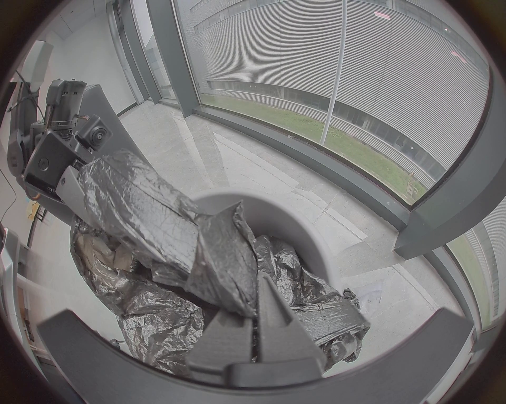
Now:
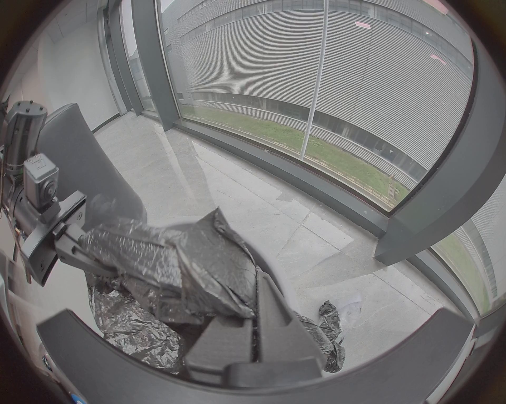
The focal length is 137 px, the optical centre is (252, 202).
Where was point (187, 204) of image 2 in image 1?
[209, 186]
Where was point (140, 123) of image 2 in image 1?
[158, 111]
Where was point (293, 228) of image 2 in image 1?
[316, 214]
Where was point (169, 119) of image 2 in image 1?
[189, 105]
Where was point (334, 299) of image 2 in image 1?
[355, 288]
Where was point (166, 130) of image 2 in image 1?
[186, 116]
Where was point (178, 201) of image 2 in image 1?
[201, 184]
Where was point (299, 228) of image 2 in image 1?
[322, 214]
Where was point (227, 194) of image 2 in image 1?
[250, 177]
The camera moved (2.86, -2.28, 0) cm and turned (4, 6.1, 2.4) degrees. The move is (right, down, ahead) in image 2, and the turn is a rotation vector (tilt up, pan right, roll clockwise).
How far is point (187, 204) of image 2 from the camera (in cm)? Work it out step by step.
Match in image 1: (209, 186)
Lens distortion: small
Corrected for the turn = (209, 186) rotated by (-4, -6.1, -2.4) degrees = (192, 197)
Disparity in y = 197 - 204 = -7 px, too small to triangulate
Depth ≈ 47.3 cm
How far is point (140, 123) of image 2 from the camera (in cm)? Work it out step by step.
Match in image 1: (158, 111)
Lens distortion: too large to triangulate
Depth ≈ 120.7 cm
